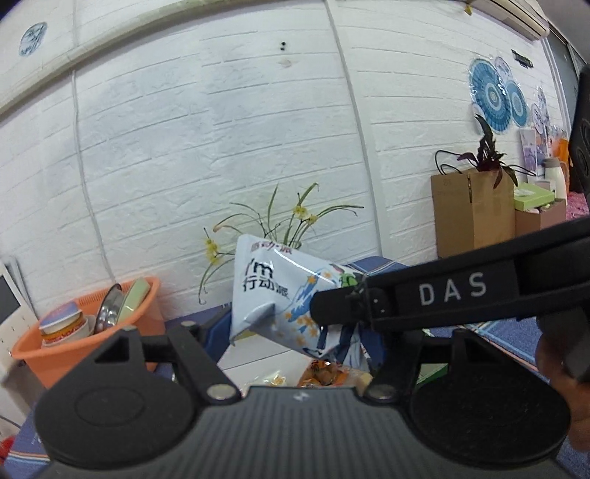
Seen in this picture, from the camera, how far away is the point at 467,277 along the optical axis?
2.41 inches

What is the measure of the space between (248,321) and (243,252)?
0.043 m

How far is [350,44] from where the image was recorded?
0.580 metres

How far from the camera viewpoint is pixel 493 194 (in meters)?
0.627

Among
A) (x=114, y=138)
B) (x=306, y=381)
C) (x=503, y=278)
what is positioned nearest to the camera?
(x=503, y=278)

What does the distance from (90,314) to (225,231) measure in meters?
0.363

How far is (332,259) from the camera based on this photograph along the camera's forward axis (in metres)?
0.682

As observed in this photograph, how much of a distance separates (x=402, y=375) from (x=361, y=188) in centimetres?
64.0

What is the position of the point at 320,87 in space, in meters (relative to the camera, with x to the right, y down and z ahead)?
(0.040, -0.381, 0.586)

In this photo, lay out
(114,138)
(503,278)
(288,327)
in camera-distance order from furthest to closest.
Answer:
(114,138), (288,327), (503,278)

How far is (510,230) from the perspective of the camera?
0.689m

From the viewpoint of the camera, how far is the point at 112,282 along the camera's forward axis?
518 millimetres

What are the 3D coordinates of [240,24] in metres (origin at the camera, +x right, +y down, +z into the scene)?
(-0.153, -0.528, 0.488)

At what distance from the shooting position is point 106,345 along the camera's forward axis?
7.2 centimetres

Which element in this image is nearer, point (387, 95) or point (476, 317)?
point (476, 317)

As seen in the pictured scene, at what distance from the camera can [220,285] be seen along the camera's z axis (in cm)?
60.5

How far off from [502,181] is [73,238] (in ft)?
3.730

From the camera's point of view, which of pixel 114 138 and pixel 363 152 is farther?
pixel 363 152

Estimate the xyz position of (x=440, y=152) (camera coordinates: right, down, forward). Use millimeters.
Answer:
(414, -281, 731)

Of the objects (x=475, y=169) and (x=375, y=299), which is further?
(x=475, y=169)

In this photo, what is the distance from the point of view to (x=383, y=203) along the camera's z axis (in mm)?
693

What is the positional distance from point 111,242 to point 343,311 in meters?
0.585

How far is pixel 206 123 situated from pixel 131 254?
0.331 m
